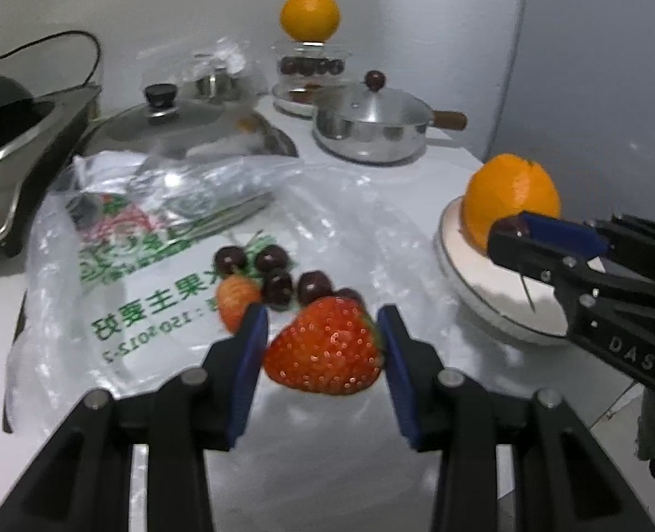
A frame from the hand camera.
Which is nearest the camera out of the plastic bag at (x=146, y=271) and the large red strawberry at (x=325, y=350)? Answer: The large red strawberry
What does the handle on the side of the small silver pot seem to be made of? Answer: It seems to be made of brown wood or wood-look plastic.
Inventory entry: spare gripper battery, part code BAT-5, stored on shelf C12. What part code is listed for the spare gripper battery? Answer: BAT-5
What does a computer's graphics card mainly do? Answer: It processes and renders images for display on a screen.
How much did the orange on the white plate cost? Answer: Can't tell from the photo.
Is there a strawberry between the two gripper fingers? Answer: Yes, a red strawberry is between the gripper fingers.
